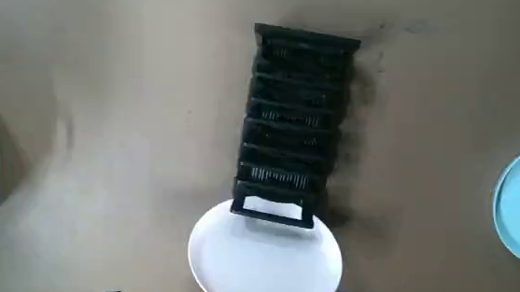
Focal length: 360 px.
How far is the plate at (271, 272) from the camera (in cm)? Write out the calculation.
Real span ≈ 17.8 cm
Edge pixels: (189, 250), (340, 280)
Apparent span = √((340 - 189)² + (280 - 250)²) = 154 px
Depth = focal length · real span / apparent span = 360 · 17.8 / 154 = 41.6 cm
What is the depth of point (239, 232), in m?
0.478
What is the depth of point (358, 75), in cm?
47.5
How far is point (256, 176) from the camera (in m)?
0.469
